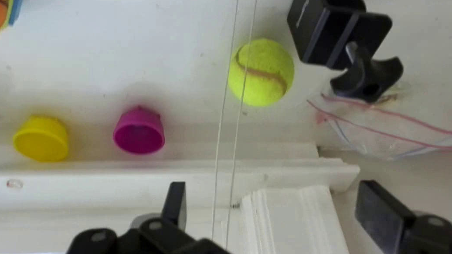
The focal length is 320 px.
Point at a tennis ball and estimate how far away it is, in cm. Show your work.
Location: (270, 75)
Endpoints: (236, 96), (284, 49)
Apparent size = √((284 - 236)² + (96 - 49)²) = 67 px
Real size ≈ 6.2 cm
Depth = focal length × real size / apparent size = 320 × 6.2 / 67 = 29.6 cm
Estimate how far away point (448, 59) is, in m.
0.358
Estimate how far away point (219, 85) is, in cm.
36.8
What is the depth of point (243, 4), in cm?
29.0
